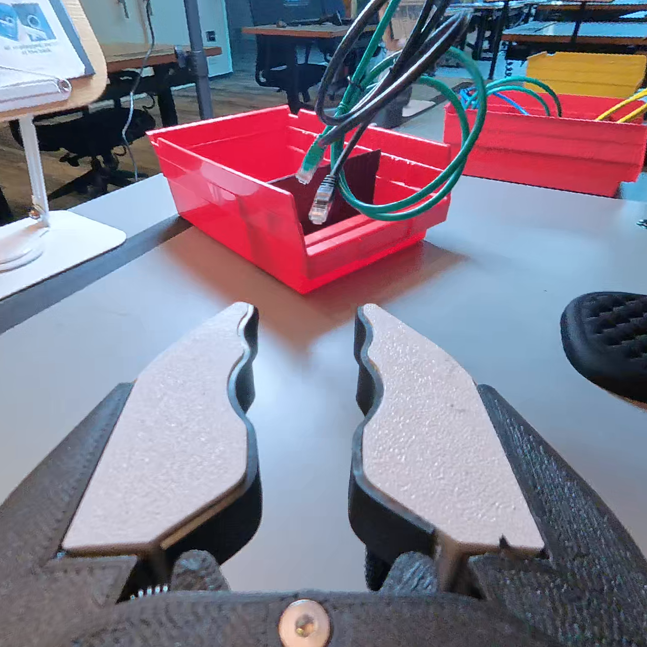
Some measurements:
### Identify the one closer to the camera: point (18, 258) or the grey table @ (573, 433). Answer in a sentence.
In the depth comparison of point (18, 258) and the grey table @ (573, 433), the closer one is the grey table @ (573, 433).

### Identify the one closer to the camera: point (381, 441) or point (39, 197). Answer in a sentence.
In the depth comparison of point (381, 441) and point (39, 197), the closer one is point (381, 441).

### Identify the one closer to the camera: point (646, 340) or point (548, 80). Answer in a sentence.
In the depth comparison of point (646, 340) and point (548, 80), the closer one is point (646, 340).

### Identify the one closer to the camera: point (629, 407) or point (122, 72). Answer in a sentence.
In the depth comparison of point (629, 407) and point (122, 72), the closer one is point (629, 407).

